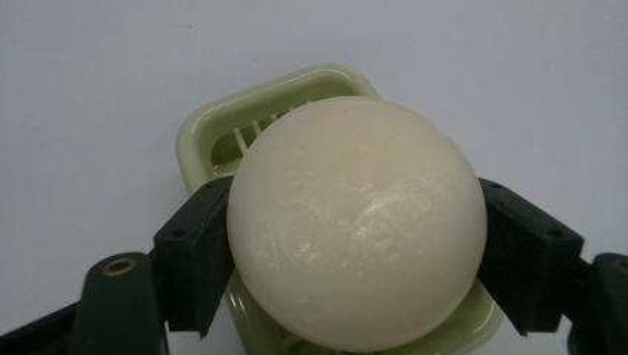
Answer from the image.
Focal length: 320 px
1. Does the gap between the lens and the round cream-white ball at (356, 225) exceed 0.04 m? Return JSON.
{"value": true}
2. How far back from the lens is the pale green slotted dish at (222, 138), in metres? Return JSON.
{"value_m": 0.137}
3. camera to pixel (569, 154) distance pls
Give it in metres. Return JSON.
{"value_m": 0.160}
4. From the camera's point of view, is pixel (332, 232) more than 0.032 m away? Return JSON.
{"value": true}
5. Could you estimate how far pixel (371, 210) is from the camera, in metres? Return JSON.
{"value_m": 0.067}
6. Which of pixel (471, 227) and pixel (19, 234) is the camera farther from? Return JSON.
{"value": "pixel (19, 234)"}
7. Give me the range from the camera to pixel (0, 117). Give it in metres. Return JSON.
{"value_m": 0.165}
